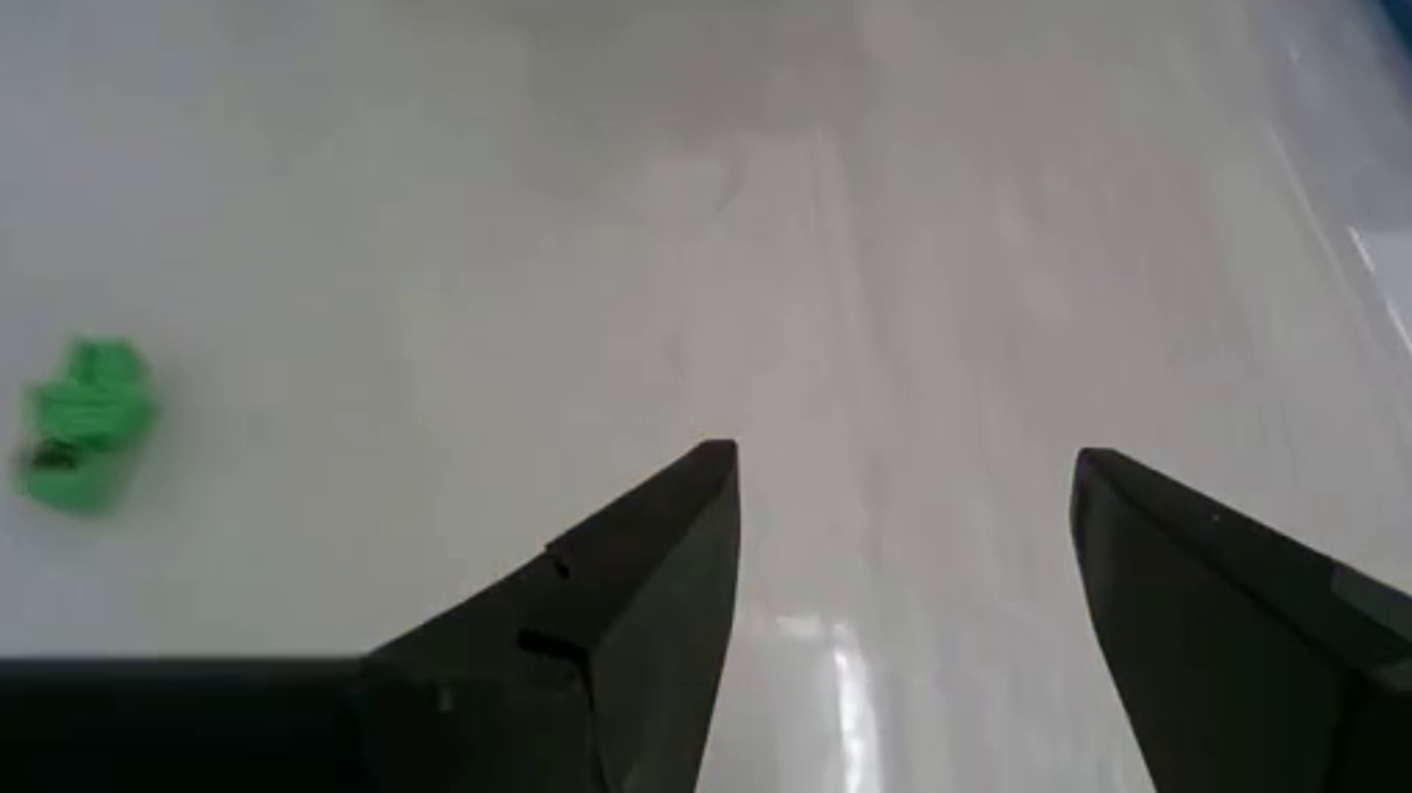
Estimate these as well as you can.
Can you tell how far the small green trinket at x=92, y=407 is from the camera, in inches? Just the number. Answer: 7.3
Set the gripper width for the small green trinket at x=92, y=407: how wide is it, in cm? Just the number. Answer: 2.5
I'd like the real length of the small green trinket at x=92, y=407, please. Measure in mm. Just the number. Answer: 35
